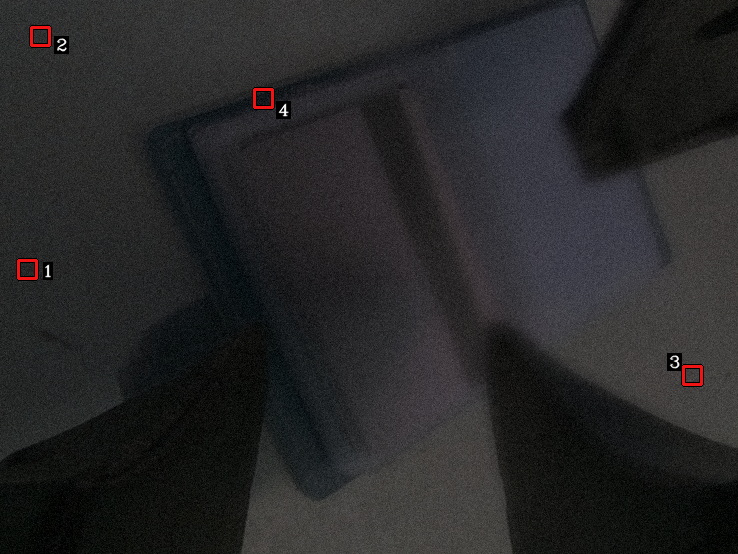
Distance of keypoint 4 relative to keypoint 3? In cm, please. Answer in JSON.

{"answer_cm": 19.6}

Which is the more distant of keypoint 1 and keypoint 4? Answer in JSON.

{"answer": "keypoint 4"}

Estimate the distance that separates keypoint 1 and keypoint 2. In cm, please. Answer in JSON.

{"answer_cm": 5.3}

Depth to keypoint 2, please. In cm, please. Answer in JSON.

{"answer_cm": 13.8}

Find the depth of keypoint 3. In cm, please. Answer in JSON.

{"answer_cm": 24.2}

